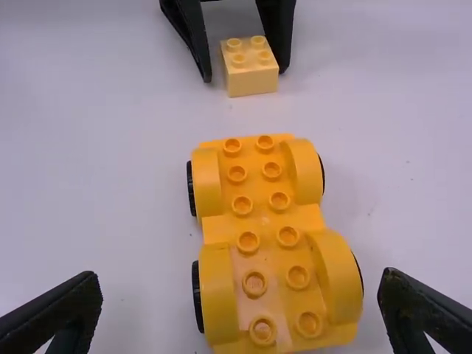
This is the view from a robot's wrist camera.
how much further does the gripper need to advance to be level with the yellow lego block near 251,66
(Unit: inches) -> To be level with the yellow lego block near 251,66, the gripper must still advance 4.8 in.
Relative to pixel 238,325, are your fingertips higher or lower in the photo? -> The fingertips are higher in the photo.
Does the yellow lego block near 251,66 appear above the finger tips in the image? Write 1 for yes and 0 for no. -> 1.
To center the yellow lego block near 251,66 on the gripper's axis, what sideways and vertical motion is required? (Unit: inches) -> The in-plane displacement from the gripper axis to the yellow lego block near 251,66 amounts to 0.3 in to the right and 2.3 in up.
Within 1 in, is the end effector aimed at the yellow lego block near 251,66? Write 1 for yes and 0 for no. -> 0
